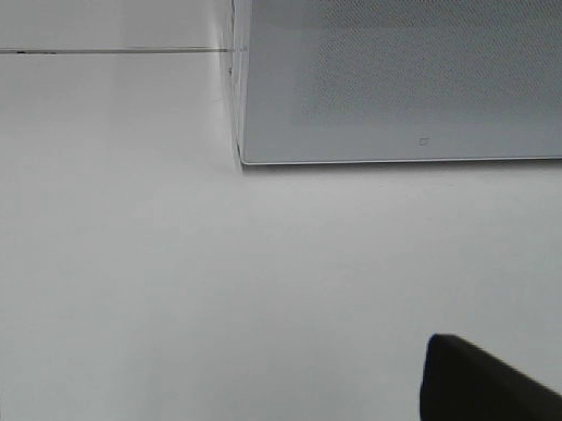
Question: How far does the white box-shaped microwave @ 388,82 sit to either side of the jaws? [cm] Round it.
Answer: The off-center distance of the white box-shaped microwave @ 388,82 from the gripper centerline is 15 centimeters right.

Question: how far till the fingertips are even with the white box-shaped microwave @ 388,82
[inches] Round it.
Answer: Moving straight along its axis, the tool tip reaches the level of the white box-shaped microwave @ 388,82 after 14 inches.

